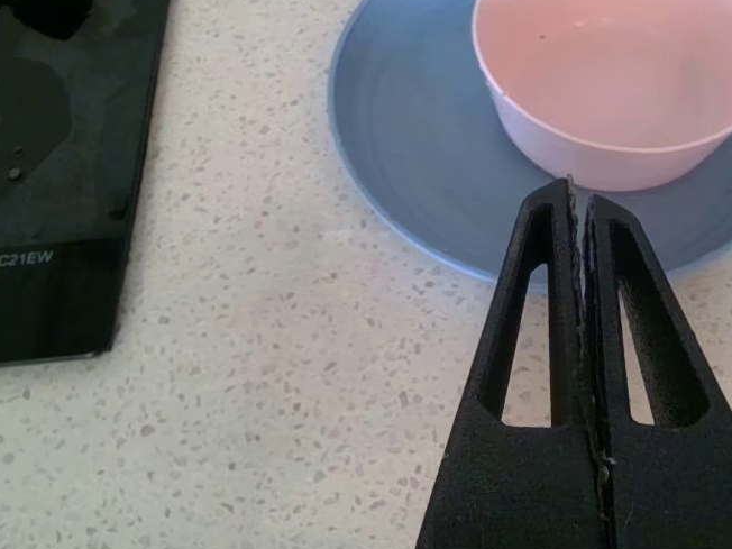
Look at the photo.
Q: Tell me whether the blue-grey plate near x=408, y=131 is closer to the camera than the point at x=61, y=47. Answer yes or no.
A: Yes
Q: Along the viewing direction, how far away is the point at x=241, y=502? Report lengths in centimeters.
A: Approx. 26.9 centimeters
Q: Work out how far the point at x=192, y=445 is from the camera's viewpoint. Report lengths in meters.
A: Approx. 0.281 meters
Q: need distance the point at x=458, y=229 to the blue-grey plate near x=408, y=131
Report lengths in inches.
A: Approx. 2.1 inches
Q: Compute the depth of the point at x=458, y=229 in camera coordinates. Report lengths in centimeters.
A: Approx. 28.4 centimeters
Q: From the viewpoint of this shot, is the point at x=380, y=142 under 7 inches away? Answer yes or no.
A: No
